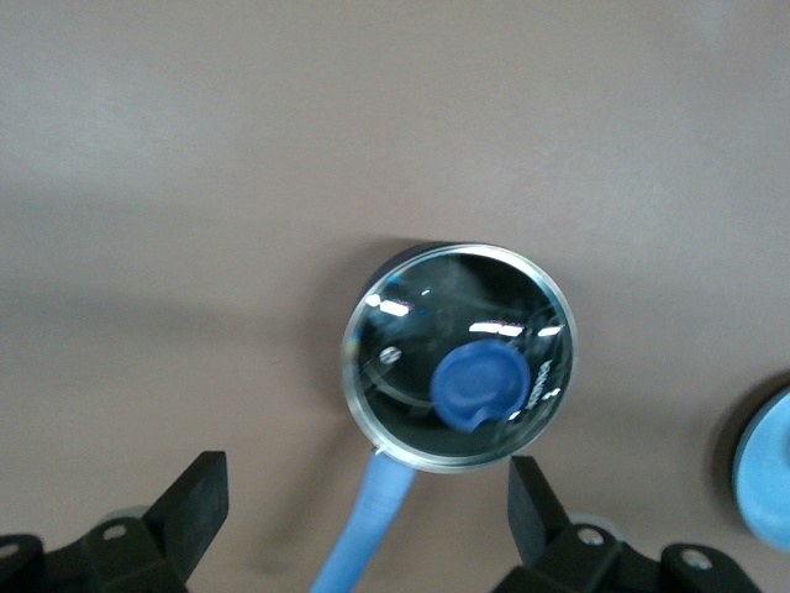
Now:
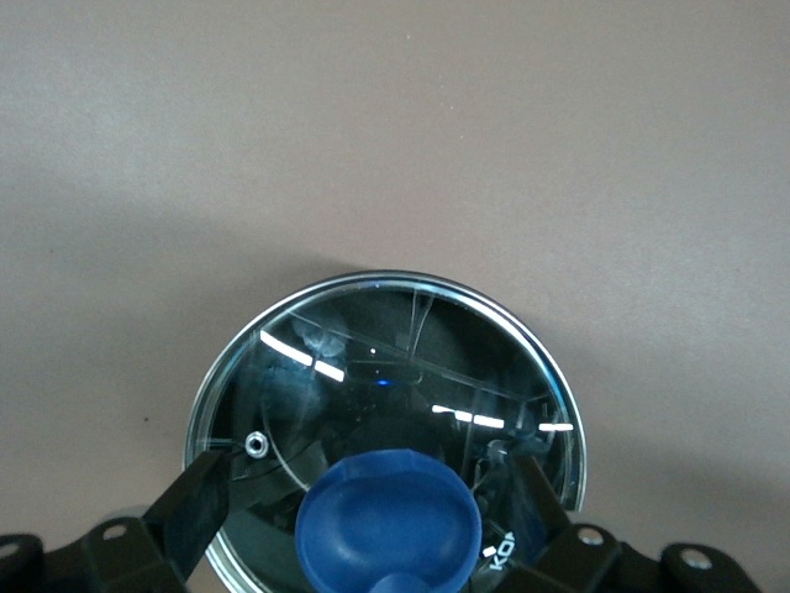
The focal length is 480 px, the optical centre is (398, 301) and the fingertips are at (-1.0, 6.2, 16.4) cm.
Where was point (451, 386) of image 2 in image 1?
[487, 308]
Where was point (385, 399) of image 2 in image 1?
[455, 322]
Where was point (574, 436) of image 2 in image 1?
[566, 333]
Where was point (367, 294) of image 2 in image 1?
[434, 259]
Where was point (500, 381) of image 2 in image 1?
[515, 304]
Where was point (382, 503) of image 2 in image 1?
[475, 371]
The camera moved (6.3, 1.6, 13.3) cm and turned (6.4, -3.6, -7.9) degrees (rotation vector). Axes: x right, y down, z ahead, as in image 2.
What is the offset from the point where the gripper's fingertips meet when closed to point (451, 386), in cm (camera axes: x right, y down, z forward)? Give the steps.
Same point in image 1: (487, 308)
Lens distortion: small
Corrected for the turn = (487, 308) rotated by (-6.4, 3.6, 7.9) degrees = (514, 377)
Parallax in x = 514 - 451 = 63 px
Pixels from centre = 514 - 398 = 116 px
Depth = (focal length * move right - pixels from centre * move ahead) / parallax = (480 * 6.3 - 116 * 13.3) / 63 = (3024 - 1542.8) / 63 = 1481.2 / 63 = 23.5 cm
Right of the camera = (x - centre x) * depth / focal length = (451 - 398) * 23.5 / 480 = 2.6 cm
Down from the camera = (y - centre y) * depth / focal length = (386 - 301) * 23.5 / 480 = 4.2 cm
Offset = (right, down, depth) - fingertips = (2.6, 4.2, 23.5) - (-1.0, 6.2, 16.4) = (3.6, -2.0, 7.1) cm
Would the fingertips close on that exact spot? no
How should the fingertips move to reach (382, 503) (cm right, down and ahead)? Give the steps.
Same point in image 1: (475, 371)
Lens distortion: small
Corrected for the turn = (475, 371) rotated by (-6.4, 3.6, 7.9) degrees = (494, 440)
Parallax in x = 494 - 382 = 112 px
Pixels from centre = 494 - 398 = 96 px
Depth = (focal length * move right - pixels from centre * move ahead) / parallax = (480 * 6.3 - 96 * 13.3) / 112 = (3024 - 1276.8) / 112 = 1747.2 / 112 = 15.6 cm
Right of the camera = (x - centre x) * depth / focal length = (382 - 398) * 15.6 / 480 = -0.5 cm
Down from the camera = (y - centre y) * depth / focal length = (503 - 301) * 15.6 / 480 = 6.6 cm
Offset = (right, down, depth) - fingertips = (-0.5, 6.6, 15.6) - (-1.0, 6.2, 16.4) = (0.5, 0.4, -0.8) cm
Would the fingertips close on that exact spot? yes
